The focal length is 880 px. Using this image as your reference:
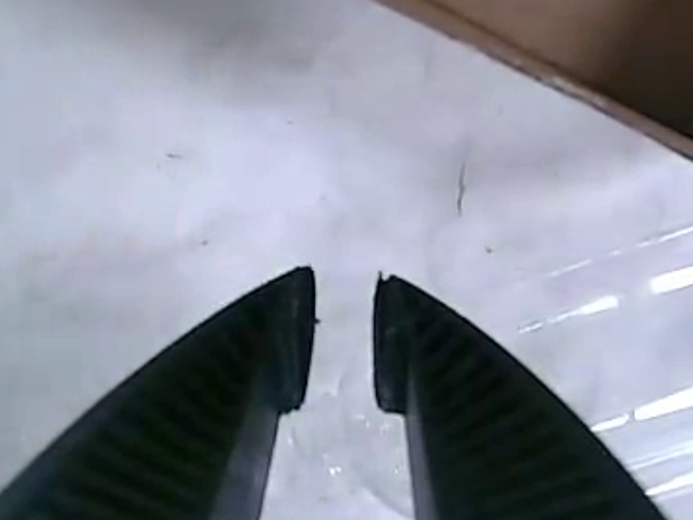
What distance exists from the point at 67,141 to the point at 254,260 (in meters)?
0.04

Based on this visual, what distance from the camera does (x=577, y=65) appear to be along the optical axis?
0.17 metres

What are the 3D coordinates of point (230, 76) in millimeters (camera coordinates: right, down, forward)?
(-23, -37, 177)

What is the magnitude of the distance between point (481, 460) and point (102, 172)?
0.371 ft

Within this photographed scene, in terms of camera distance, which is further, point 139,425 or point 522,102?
point 522,102

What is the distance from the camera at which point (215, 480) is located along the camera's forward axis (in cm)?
9.7

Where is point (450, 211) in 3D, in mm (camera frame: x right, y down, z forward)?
(22, -10, 182)

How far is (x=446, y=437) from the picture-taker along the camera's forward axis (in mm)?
105

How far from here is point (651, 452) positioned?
19.2 cm

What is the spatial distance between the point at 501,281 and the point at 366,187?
1.37 inches

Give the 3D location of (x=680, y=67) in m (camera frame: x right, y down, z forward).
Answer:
(0.068, -0.039, 0.174)

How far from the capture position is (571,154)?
178 mm

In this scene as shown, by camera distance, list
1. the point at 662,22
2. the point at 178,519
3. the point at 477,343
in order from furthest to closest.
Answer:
the point at 662,22
the point at 477,343
the point at 178,519

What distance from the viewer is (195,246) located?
0.611 feet

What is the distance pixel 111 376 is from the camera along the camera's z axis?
0.638 ft

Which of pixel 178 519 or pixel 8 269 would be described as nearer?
pixel 178 519

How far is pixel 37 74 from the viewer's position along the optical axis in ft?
0.58

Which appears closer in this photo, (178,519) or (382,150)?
(178,519)

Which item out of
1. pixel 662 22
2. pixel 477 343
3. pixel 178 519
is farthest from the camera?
pixel 662 22

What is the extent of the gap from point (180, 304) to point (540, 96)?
0.286 ft

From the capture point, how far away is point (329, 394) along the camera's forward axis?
0.632 ft

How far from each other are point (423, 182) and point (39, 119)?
7.9cm
